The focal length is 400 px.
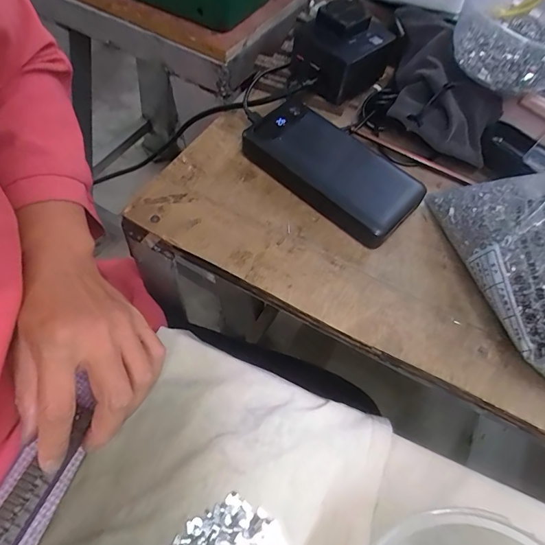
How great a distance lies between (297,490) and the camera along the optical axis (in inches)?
9.97

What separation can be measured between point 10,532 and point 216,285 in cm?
74.5

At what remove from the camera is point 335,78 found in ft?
1.249

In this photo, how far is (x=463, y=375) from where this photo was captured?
0.899ft

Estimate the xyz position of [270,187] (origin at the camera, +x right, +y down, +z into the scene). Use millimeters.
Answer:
(-2, -76, 353)

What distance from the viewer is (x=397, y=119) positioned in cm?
37.1

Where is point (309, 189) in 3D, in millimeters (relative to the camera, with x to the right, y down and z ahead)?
(31, -70, 332)

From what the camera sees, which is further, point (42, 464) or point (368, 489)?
point (368, 489)

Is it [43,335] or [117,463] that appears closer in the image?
[43,335]

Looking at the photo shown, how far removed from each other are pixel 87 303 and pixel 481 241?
10.86 inches

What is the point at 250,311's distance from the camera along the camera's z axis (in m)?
0.940

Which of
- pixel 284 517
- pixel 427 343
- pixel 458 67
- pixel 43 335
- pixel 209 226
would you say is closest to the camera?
pixel 43 335

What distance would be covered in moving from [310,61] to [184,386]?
1.048ft

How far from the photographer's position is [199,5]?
0.508m

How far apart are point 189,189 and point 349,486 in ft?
0.850

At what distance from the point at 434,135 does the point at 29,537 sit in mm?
422

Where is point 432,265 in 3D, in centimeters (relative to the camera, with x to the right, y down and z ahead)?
(13.1, -0.5, 32.3)

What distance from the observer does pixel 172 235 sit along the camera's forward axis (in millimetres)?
314

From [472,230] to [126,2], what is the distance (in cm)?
54.6

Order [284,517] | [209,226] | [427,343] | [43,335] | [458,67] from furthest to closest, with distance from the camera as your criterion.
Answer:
[458,67] > [209,226] > [427,343] > [284,517] > [43,335]

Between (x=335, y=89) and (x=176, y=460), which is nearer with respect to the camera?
(x=176, y=460)

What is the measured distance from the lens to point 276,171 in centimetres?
35.0

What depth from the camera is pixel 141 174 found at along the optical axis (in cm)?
135.3
